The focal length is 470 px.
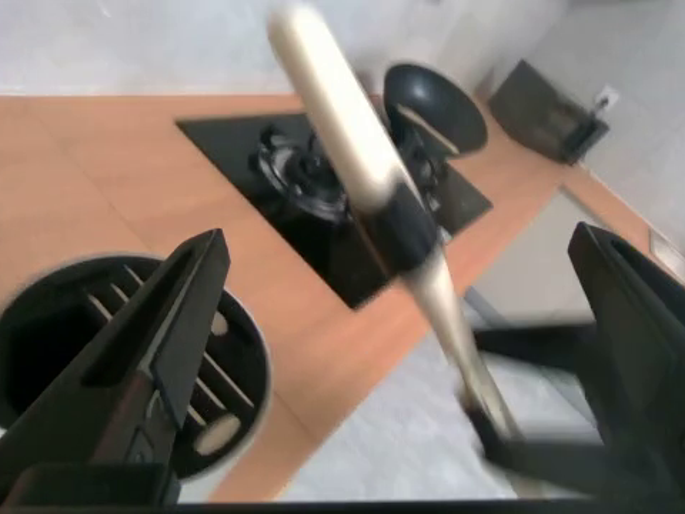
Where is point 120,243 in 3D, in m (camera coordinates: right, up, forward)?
(-0.246, 0.015, 0.528)

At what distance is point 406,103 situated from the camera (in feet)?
3.682

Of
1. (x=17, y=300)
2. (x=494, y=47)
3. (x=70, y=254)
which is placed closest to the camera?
(x=17, y=300)

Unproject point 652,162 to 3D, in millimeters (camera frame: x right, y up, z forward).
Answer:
(1193, 365, 1717)

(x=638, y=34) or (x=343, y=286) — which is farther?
(x=638, y=34)

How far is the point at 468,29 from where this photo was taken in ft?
4.464

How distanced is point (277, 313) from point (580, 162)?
1.704m

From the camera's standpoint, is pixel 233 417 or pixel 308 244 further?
pixel 308 244

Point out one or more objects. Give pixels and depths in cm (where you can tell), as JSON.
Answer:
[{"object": "black cooktop", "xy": [340, 186]}, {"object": "dark pan", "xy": [433, 107], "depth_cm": 116.0}, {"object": "spatula handle", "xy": [340, 100]}]

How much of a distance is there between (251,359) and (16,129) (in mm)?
494

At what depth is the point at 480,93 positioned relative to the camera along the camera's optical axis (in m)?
1.835

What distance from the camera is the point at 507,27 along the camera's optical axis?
1.545 metres

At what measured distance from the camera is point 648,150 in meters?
1.715

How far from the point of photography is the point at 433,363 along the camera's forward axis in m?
1.899

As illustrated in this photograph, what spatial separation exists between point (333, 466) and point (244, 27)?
3.765ft

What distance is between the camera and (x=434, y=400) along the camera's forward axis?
176.5 centimetres

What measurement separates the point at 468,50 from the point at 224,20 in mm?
939

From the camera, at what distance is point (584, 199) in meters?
1.587
